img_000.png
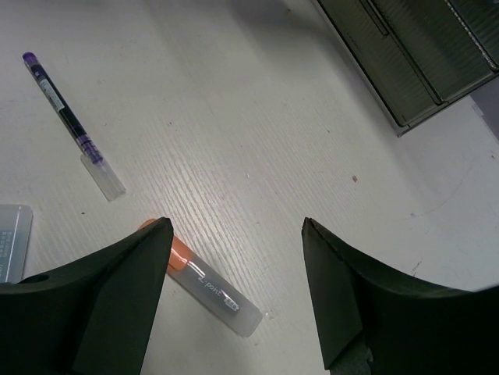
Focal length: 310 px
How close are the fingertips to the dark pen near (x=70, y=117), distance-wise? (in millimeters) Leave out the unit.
185
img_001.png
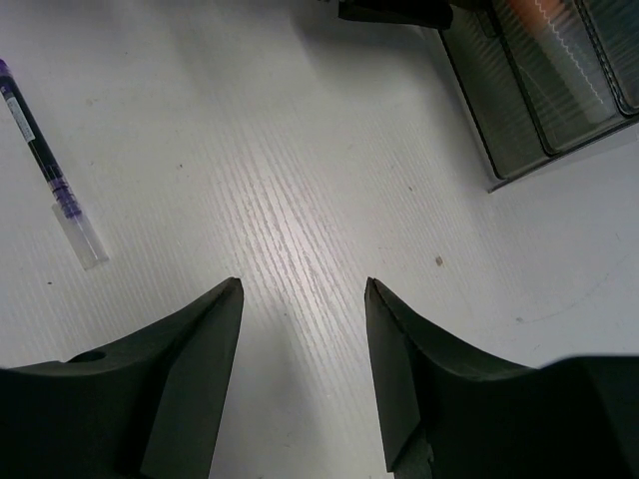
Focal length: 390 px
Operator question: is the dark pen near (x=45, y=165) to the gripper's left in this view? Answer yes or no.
Yes
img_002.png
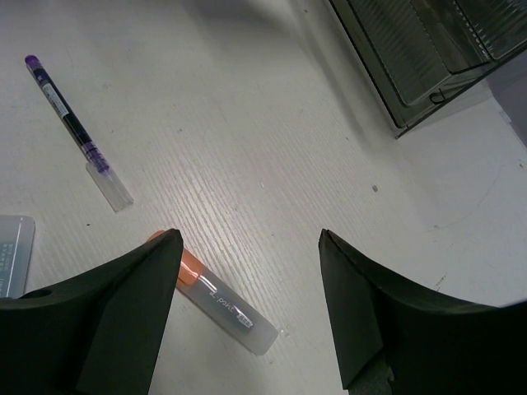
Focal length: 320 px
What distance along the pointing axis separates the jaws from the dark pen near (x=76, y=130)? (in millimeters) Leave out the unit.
114
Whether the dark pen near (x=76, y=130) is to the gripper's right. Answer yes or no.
No
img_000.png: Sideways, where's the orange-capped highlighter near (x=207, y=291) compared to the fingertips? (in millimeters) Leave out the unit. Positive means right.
-26
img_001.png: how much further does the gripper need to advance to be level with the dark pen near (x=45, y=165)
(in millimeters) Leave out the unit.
102
